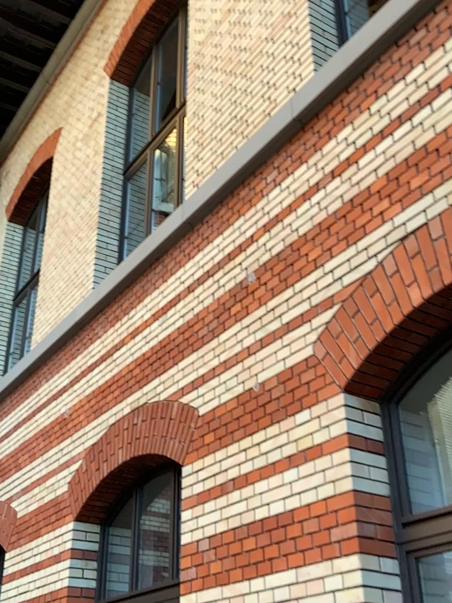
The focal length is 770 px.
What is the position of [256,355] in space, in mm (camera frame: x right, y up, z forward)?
(183, -329, 4664)

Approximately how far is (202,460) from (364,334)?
1.51 metres

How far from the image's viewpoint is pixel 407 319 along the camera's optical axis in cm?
364

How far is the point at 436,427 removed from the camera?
412cm

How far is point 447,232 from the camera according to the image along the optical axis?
3.62 m

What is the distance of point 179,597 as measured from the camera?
15.0 feet

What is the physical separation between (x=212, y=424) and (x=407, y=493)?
56.2 inches

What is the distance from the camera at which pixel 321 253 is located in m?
4.40

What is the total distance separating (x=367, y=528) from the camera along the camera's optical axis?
11.9ft

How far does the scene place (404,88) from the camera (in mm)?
4141

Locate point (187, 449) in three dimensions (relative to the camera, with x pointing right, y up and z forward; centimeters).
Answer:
(-25, -96, 495)

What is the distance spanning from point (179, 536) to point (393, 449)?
1.66m

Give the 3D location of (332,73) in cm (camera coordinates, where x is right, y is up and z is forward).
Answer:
(63, 136, 460)

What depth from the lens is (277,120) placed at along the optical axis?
16.1 ft

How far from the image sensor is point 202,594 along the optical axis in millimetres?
4440
